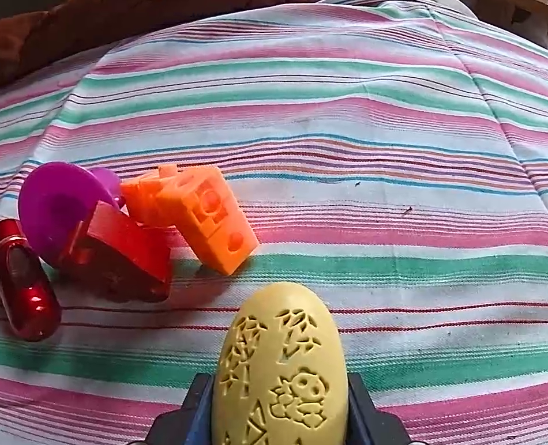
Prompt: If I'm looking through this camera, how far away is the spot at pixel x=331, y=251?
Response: 0.148 m

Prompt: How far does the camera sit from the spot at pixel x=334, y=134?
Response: 0.195 m

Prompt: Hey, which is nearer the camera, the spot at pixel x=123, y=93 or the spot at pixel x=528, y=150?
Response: The spot at pixel x=528, y=150

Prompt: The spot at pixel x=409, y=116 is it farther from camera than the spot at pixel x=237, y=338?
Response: Yes

